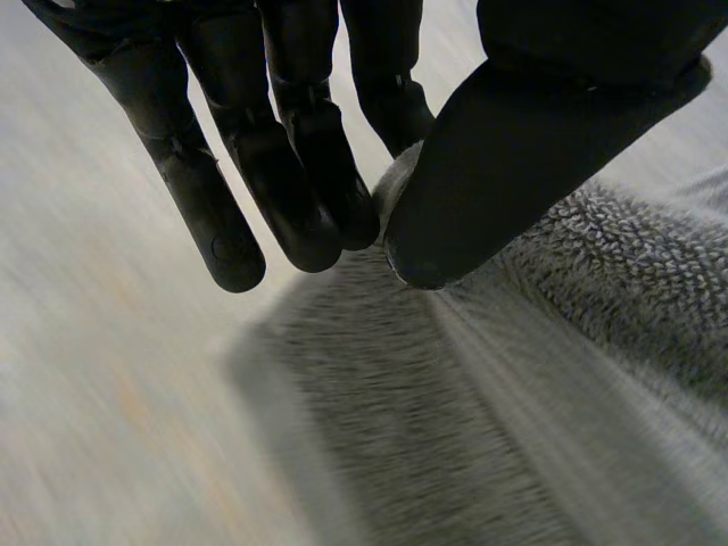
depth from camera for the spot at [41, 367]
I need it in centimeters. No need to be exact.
53 centimeters
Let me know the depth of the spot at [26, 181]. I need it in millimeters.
636 millimeters
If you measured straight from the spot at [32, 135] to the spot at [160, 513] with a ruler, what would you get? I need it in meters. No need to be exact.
0.58 meters
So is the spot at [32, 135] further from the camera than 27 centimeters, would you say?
yes
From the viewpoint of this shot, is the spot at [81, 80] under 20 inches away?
no
